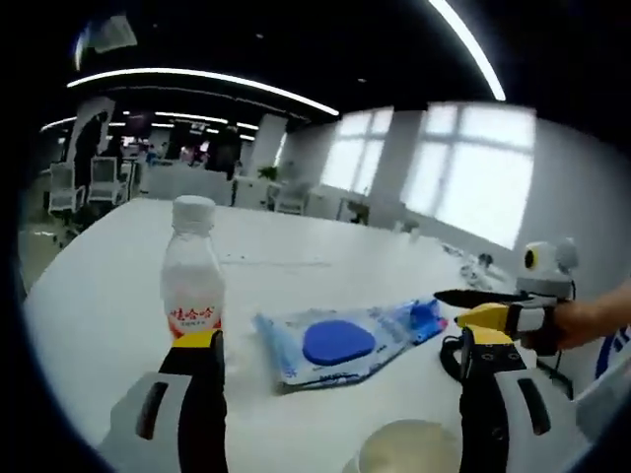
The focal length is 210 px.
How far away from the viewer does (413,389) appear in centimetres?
20.8

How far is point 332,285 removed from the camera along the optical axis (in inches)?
17.76

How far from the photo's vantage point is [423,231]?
2.539 meters

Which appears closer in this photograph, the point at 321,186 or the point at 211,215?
the point at 211,215

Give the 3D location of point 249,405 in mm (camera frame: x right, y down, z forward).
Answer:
(-85, 157, 144)

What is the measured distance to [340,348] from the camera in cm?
25.1

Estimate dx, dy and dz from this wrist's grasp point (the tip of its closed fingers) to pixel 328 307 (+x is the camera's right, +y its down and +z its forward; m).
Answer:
(-0.013, 0.064, 0.235)

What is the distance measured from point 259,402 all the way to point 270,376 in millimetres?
38

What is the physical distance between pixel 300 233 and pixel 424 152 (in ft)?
8.370

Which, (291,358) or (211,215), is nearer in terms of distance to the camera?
(211,215)

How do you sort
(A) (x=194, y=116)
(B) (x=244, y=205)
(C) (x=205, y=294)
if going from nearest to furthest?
1. (C) (x=205, y=294)
2. (B) (x=244, y=205)
3. (A) (x=194, y=116)

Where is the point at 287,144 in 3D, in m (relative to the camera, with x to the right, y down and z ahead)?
(-1.603, -3.173, 6.064)

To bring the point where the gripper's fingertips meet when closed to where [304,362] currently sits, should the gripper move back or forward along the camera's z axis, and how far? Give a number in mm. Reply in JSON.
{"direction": "forward", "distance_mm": 92}

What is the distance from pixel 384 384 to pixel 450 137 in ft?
9.608

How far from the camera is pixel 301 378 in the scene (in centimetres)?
18.8

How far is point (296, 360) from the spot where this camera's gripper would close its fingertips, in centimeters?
13.4

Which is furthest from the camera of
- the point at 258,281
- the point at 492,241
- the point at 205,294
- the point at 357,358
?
the point at 492,241

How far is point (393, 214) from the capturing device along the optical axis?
1.658m

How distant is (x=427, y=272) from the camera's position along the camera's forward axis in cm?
72.3

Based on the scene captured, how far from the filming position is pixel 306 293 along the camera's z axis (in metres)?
0.389

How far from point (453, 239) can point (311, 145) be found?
4369mm

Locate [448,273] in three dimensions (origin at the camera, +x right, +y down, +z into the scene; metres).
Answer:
(0.468, 0.128, 0.792)

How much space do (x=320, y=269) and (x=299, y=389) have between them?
346mm

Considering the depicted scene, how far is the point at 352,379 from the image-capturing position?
0.210 metres

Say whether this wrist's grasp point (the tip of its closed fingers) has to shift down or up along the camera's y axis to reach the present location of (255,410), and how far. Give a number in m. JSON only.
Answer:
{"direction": "down", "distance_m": 0.109}

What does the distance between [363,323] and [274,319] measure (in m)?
0.139

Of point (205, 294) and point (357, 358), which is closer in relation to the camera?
point (205, 294)
